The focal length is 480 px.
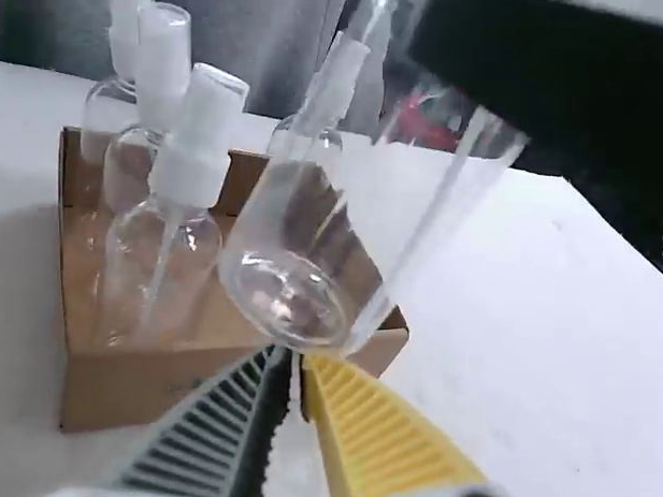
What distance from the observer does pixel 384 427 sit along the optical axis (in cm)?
9.6

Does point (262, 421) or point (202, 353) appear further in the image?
point (202, 353)

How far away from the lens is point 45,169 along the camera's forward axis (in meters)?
0.330

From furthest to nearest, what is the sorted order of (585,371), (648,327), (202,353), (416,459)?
1. (648,327)
2. (585,371)
3. (202,353)
4. (416,459)

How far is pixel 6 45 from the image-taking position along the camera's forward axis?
403 mm

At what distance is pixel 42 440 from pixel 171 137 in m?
0.139

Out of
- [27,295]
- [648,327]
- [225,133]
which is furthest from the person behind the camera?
[648,327]

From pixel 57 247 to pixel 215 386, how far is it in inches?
8.85

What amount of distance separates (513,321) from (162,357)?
297mm

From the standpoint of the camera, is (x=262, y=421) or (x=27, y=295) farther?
(x=27, y=295)

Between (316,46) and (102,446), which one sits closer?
(102,446)

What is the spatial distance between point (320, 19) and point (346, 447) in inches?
19.43

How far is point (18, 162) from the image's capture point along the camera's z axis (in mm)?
325

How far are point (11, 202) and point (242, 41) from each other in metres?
0.265

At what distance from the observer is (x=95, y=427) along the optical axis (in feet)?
0.665

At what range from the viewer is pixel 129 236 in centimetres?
17.6

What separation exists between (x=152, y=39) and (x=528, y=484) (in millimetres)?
289

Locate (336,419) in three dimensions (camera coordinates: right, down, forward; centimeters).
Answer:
(0.1, 3.5, 10.0)

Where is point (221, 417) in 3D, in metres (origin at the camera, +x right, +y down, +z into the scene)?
(-0.021, 0.033, 0.094)

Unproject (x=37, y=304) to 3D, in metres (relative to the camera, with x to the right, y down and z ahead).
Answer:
(-0.149, 0.028, 0.247)

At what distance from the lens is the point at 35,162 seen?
332 mm

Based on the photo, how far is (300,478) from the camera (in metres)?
0.226

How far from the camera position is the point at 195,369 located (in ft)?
0.655
